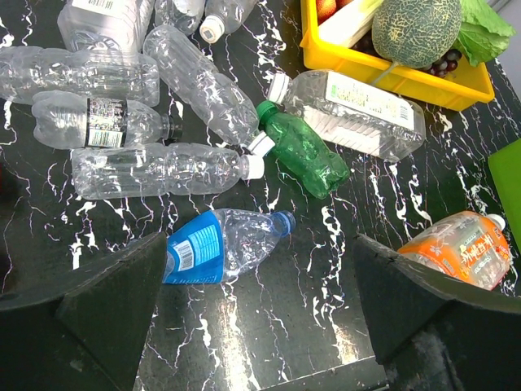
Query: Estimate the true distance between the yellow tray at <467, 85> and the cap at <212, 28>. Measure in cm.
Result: 49.4 cm
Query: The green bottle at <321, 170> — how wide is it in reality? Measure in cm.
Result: 5.8 cm
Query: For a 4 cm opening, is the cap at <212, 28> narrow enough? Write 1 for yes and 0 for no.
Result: 1
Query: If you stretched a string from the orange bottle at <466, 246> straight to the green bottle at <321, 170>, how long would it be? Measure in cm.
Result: 21.1 cm
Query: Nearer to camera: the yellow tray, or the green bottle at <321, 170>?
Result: The green bottle
